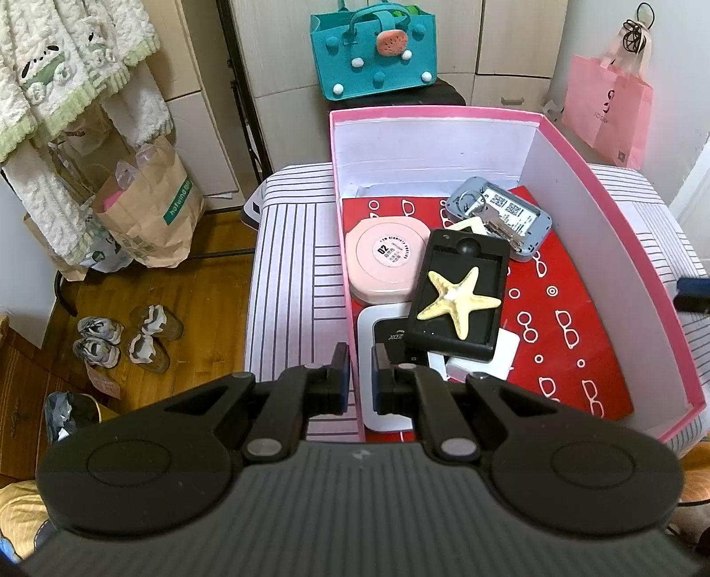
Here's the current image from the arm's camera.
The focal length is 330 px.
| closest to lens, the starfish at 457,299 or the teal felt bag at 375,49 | starfish |
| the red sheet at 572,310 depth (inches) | 9.3 |
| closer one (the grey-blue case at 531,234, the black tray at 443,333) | black tray |
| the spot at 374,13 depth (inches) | 24.0 |
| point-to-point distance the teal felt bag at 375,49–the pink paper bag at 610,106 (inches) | 27.5 |
